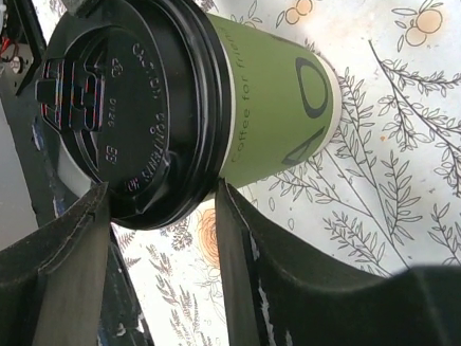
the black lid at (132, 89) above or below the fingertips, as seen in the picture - above
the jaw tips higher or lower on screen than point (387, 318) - higher
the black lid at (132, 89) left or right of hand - left
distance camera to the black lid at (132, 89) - 13.2cm
